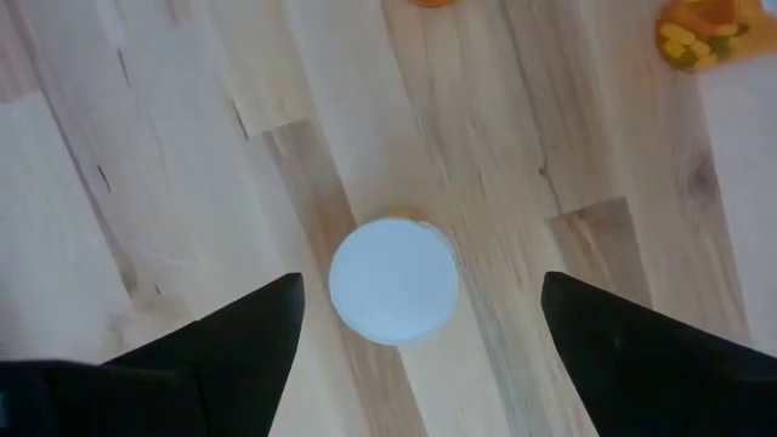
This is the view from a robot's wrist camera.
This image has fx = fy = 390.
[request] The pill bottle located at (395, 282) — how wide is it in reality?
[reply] roughly 44 millimeters
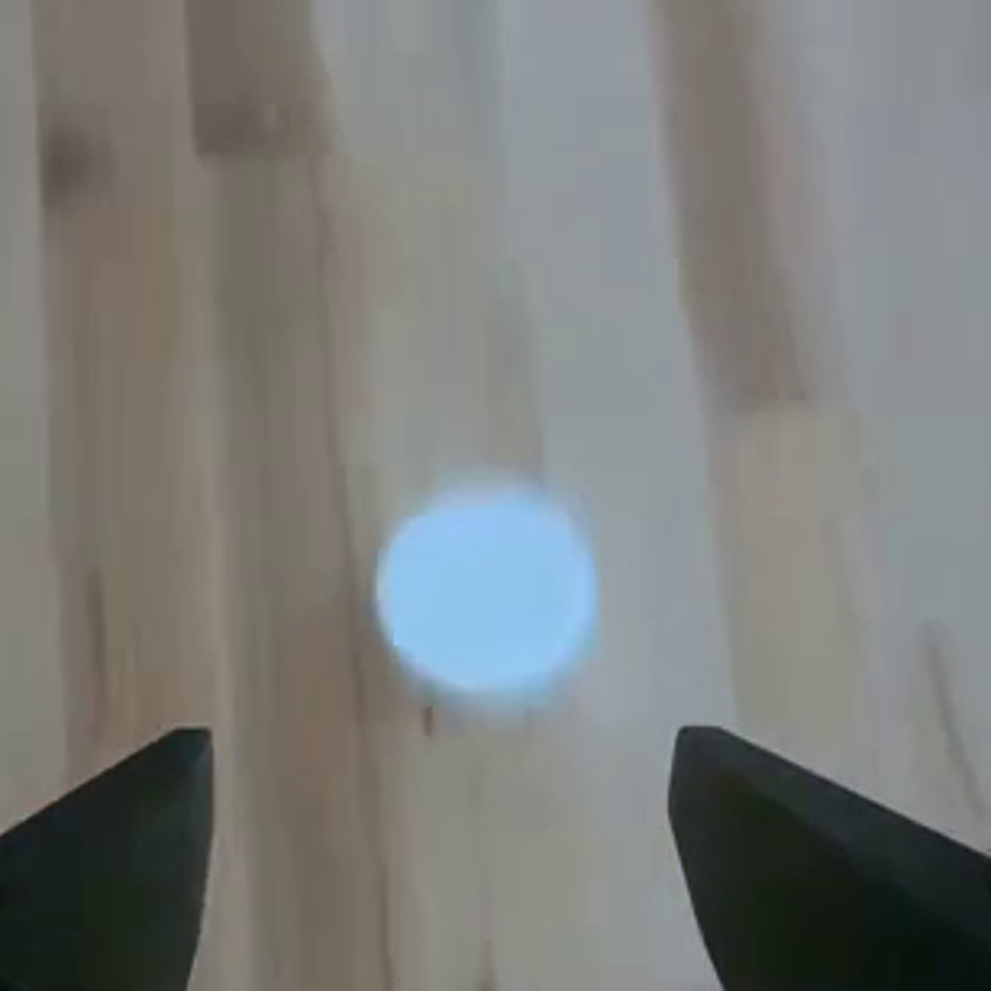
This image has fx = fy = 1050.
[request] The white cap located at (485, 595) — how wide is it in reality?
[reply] roughly 44 millimeters
